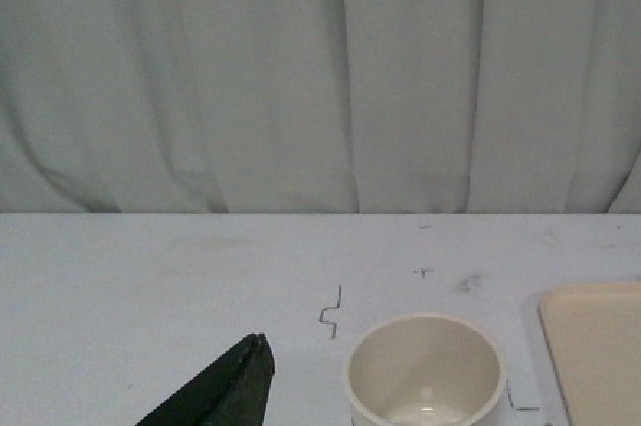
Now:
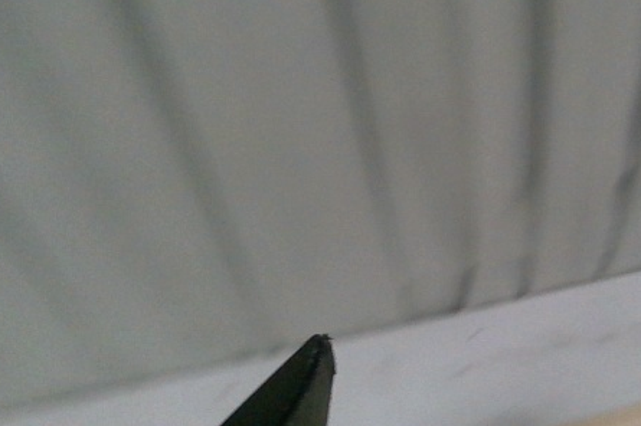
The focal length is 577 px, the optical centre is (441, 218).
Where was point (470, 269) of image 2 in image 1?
[632, 166]
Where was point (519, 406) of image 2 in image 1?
out of view
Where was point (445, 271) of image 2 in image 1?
[615, 162]
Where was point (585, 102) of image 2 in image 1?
out of view
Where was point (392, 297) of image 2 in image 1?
[571, 173]
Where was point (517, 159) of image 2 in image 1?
out of view
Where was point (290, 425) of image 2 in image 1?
on the gripper
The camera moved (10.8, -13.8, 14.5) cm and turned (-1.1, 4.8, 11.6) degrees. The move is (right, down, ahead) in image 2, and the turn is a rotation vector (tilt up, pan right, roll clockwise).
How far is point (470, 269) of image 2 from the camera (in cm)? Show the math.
Same point in image 1: (632, 166)
Lens distortion: small
Without the rotation = (632, 166) rotated by (1.1, -4.8, -11.6) degrees = (565, 124)
Shift in y = 124 - 269 = -145 px
Pixels from centre = 124 - 218 = -94 px
Depth = (focal length * move down - pixels from centre * move ahead) / shift = (577 * (-13.8) - (-94) * 14.5) / (-145) = (-7962.6 - (-1363)) / (-145) = -6599.6 / (-145) = 45.5 cm
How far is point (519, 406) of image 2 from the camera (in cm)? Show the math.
Same point in image 1: out of view, so can't triangulate
Depth ~ 43.6 cm
